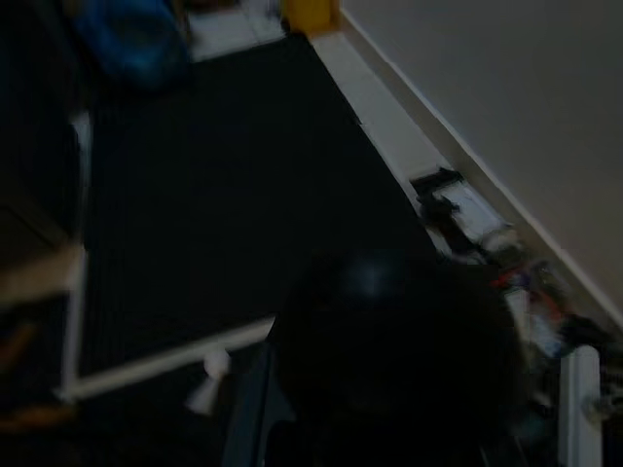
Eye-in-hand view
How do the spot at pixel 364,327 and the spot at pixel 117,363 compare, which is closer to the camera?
The spot at pixel 364,327 is nearer.
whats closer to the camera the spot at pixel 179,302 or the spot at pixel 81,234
The spot at pixel 179,302.
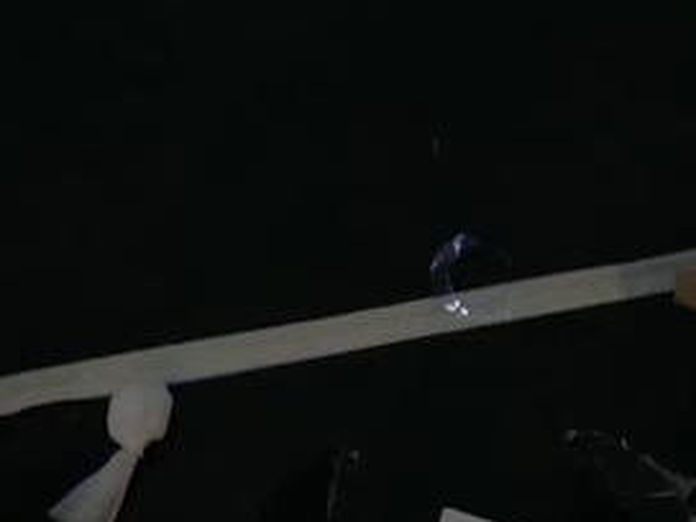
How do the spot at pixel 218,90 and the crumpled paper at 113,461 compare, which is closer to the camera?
The crumpled paper at 113,461 is nearer.
